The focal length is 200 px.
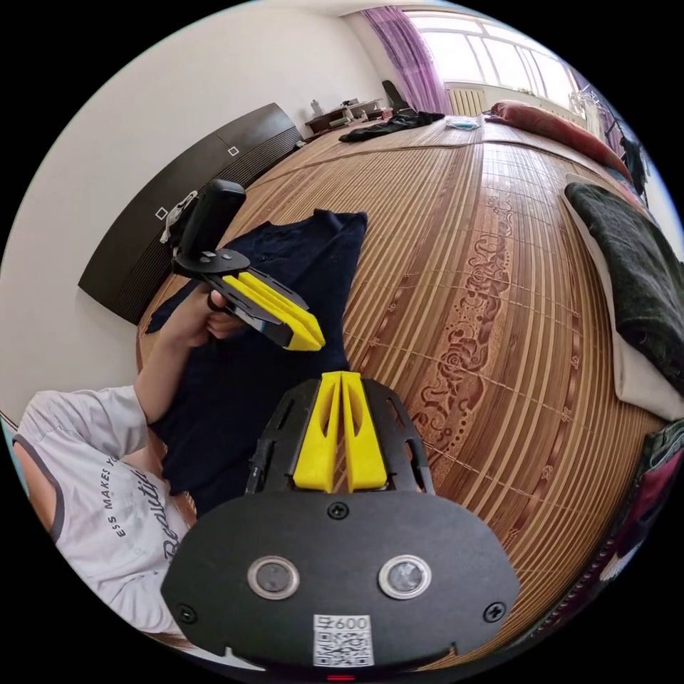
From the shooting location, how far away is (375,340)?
236 mm

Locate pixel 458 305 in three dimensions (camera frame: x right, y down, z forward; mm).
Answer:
(122, -47, 187)

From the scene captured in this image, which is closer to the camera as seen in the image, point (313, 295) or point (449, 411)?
point (449, 411)

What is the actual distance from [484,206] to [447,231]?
89 mm

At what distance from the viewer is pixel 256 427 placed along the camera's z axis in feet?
0.860

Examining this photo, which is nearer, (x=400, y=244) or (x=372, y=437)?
(x=372, y=437)

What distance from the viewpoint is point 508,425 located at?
0.408 feet

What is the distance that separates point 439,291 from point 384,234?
0.567 ft

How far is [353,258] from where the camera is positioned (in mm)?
309

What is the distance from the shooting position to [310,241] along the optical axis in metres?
0.386

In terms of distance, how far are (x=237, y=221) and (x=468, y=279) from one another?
94.7 cm

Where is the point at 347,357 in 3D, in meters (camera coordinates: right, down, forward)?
(0.006, 0.008, 0.251)

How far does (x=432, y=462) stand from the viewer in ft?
0.474

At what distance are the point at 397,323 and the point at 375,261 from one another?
0.126m

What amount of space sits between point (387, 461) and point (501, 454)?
134 millimetres

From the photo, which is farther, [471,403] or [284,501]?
[471,403]

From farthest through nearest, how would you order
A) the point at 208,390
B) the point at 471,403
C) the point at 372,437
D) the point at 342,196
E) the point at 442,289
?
1. the point at 342,196
2. the point at 208,390
3. the point at 442,289
4. the point at 471,403
5. the point at 372,437

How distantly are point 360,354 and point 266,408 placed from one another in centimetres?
15.2

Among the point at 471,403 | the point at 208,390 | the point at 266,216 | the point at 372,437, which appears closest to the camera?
the point at 372,437

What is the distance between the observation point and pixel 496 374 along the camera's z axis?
0.144 m

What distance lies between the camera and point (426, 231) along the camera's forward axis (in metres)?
0.265

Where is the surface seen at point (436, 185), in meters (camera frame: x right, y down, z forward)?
(0.196, -0.343, 0.307)

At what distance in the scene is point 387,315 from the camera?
241mm
